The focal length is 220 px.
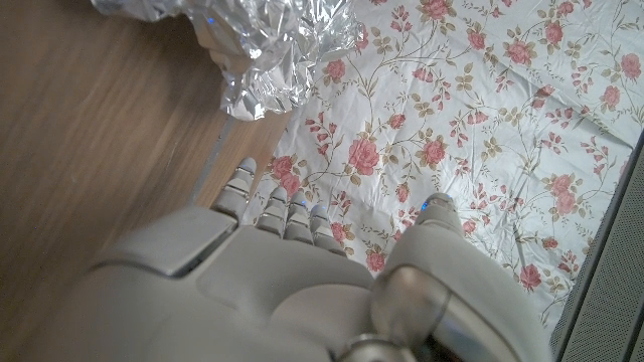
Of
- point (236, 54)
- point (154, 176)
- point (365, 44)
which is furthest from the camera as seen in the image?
point (365, 44)

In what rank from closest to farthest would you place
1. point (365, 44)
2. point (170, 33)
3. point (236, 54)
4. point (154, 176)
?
point (236, 54)
point (170, 33)
point (154, 176)
point (365, 44)

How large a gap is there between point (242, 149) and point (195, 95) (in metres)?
0.153

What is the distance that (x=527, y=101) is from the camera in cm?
59.0

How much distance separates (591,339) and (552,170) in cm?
102.4

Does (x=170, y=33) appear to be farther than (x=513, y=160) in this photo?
No

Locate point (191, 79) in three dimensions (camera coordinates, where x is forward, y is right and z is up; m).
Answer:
(0.178, -0.107, 0.080)

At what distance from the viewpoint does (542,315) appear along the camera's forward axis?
598mm

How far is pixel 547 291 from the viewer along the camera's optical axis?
59.9cm

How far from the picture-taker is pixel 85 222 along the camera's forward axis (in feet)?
0.474

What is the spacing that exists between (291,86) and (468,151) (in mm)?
497

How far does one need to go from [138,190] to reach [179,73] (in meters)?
0.090

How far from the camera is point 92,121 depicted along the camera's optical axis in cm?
12.1

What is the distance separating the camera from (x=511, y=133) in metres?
0.588

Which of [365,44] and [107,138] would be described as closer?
[107,138]

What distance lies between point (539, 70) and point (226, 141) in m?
0.780

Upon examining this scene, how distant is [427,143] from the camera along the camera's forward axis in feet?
1.870

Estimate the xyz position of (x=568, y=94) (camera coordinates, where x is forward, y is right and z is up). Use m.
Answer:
(0.588, 0.637, 0.230)

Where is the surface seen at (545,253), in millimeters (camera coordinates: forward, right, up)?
(598, 588, -162)

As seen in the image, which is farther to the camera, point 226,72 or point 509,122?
point 509,122

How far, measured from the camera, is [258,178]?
1.676 ft

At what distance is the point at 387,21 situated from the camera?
55.5cm

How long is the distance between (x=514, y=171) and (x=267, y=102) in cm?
65.4
